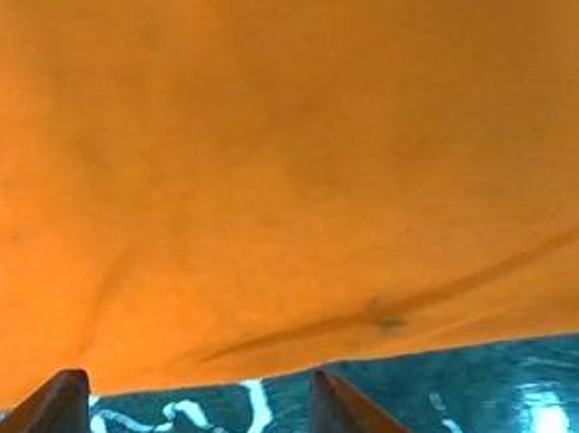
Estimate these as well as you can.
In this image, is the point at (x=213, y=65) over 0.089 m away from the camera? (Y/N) Y
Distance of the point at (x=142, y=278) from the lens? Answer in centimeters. 20.0 cm
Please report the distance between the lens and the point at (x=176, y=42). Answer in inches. 6.7 in
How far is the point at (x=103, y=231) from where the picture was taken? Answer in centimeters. 19.4 cm
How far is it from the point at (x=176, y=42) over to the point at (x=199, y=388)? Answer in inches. 3.9 in
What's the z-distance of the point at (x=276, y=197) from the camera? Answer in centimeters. 18.5 cm
